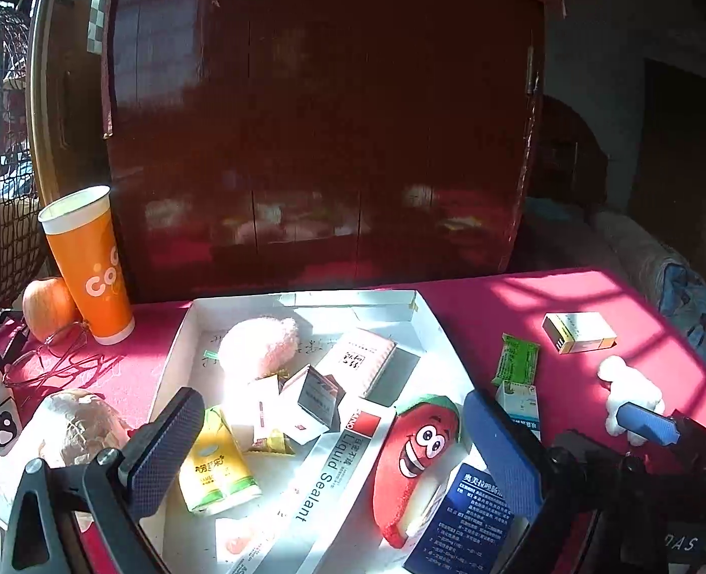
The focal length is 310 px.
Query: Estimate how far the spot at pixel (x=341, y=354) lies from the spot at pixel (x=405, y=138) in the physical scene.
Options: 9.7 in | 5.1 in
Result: 9.7 in
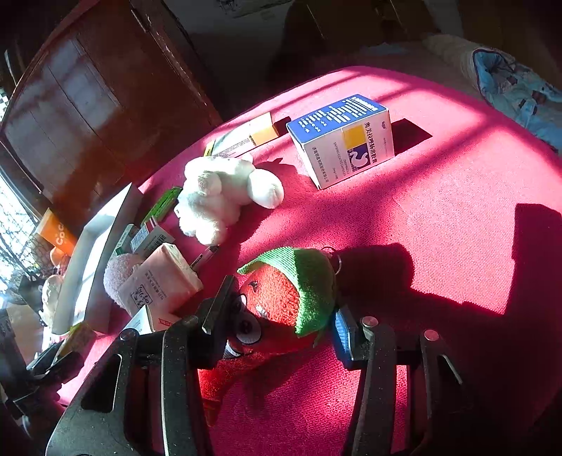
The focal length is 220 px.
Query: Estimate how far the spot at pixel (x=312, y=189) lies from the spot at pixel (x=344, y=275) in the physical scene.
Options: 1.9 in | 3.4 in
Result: 3.4 in
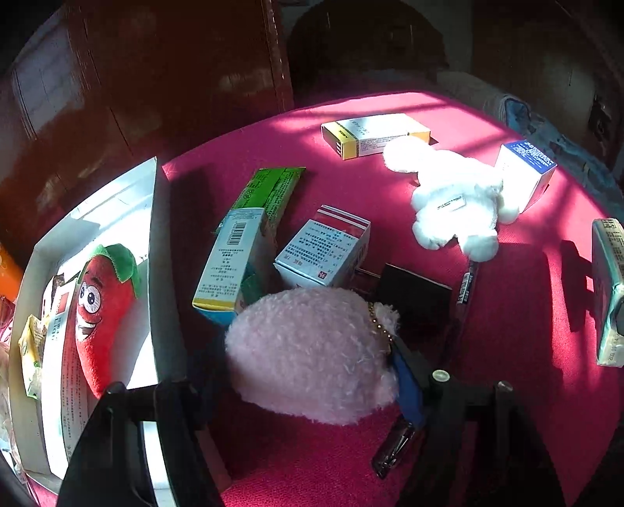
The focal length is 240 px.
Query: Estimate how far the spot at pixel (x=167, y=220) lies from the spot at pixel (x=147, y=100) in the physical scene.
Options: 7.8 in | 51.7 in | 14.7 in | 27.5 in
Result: 7.8 in
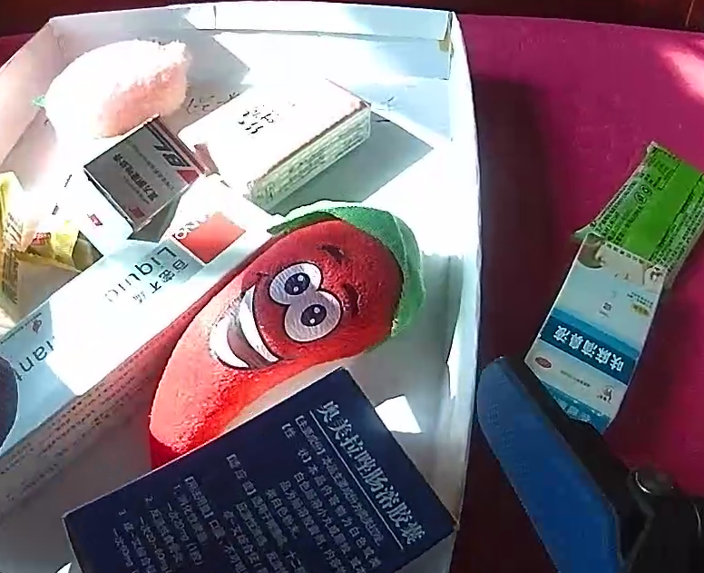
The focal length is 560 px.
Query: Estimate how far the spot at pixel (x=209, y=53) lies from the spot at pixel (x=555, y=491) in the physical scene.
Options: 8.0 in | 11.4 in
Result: 11.4 in
